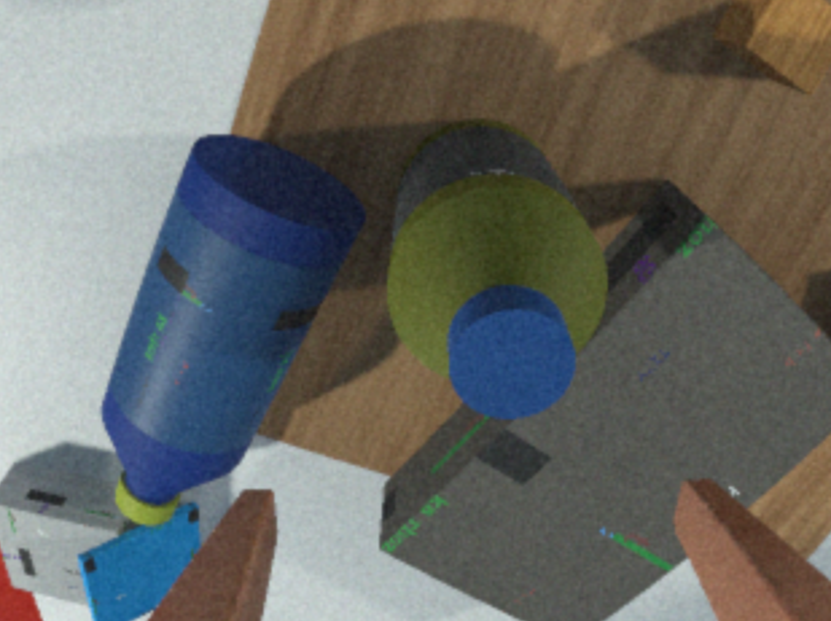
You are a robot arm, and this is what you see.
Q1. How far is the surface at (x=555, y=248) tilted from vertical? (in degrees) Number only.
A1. 36

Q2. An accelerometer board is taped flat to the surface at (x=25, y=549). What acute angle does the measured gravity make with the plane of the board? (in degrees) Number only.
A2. 90

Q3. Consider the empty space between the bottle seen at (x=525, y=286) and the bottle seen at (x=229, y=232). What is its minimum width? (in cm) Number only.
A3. 1.0

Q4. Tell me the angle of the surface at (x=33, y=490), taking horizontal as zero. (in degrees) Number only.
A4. 90

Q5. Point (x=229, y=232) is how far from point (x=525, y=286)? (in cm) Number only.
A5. 9.8

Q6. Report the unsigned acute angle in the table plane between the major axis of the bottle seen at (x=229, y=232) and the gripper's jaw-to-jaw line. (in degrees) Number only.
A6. 63

